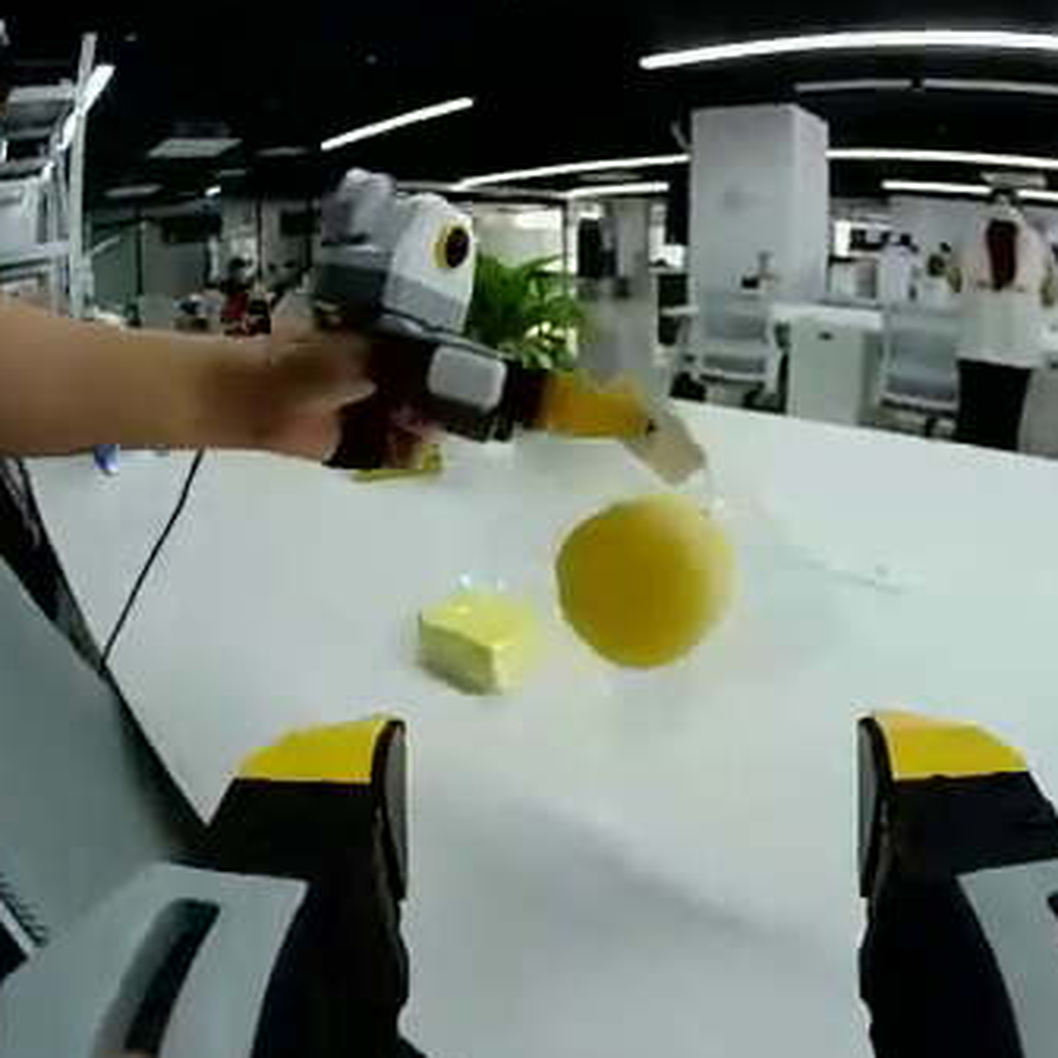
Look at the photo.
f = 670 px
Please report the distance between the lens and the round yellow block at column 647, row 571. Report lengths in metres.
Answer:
Approximately 0.268 metres.
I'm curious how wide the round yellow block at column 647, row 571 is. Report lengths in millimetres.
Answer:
Approximately 74 millimetres.
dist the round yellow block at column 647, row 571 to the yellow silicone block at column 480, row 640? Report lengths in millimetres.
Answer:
Approximately 251 millimetres.
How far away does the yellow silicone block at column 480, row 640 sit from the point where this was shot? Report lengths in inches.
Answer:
Approximately 18.4 inches.
